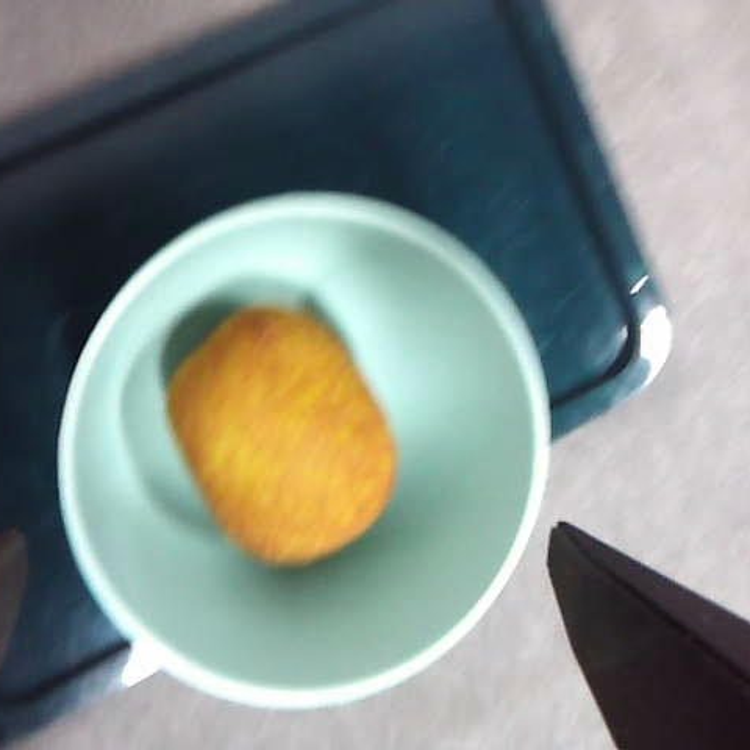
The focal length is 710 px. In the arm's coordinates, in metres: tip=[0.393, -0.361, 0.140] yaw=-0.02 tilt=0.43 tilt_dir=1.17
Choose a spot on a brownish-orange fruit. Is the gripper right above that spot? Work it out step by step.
Brownish-orange fruit: pixel (275, 417)
Where the gripper would land: (253, 499)
Gap right in the picture ≈ 0.006 m
Gap up in the picture ≈ 0.021 m
Picture right, in the arm's axes = (cos(yaw), sin(yaw)) = (cos(-0.02), sin(-0.02)) = (1.000, -0.020)
Picture up, in the arm's axes = (-sin(yaw), cos(yaw)) = (0.020, 1.000)
Move = gap right × picture right + gap up × picture up = 0.006 × (1.000, -0.020) + 0.021 × (0.020, 1.000) = (0.006, 0.021) m
Target = tip + move = (0.393, -0.361) + (0.006, 0.021) = (0.399, -0.340) m
Distance to move = √(0.006² + 0.021²) = 0.022 m
Lined up (within 0.02 m)? 0.022 ≥ 0.02, so no
